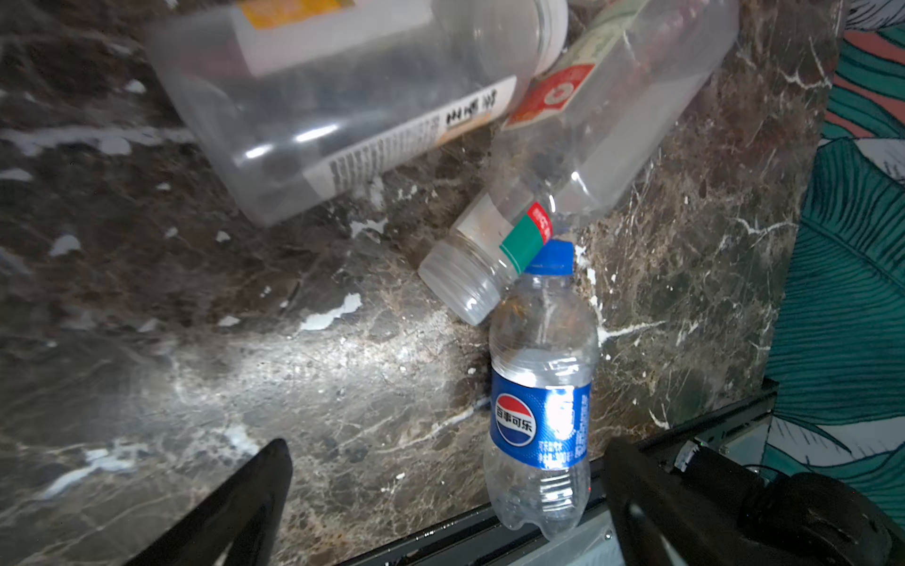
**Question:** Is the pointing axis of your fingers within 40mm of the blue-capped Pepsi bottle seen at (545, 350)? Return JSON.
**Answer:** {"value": false}

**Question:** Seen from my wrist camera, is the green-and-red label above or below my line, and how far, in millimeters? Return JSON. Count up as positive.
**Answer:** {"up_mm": 38}

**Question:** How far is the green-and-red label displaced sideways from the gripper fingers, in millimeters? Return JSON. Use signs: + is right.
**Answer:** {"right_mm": 40}

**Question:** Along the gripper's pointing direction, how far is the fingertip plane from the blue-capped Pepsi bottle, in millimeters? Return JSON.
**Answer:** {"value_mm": 69}

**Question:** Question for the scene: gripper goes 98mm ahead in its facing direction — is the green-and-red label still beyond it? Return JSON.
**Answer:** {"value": false}

